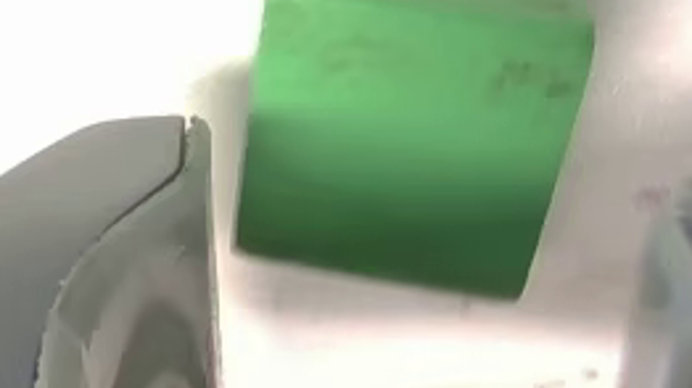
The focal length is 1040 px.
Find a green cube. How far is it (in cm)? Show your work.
Location: (426, 54)
Edge pixels: (255, 75), (572, 130)
Apparent size = √((572 − 255)² + (130 − 75)²) = 322 px
Actual size ≈ 4.0 cm
Distance from the camera = focal length × actual size / apparent size = 1040 × 4.0 / 322 = 12.9 cm
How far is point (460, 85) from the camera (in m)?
0.126
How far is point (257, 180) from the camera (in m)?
0.138
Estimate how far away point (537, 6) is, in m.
0.126
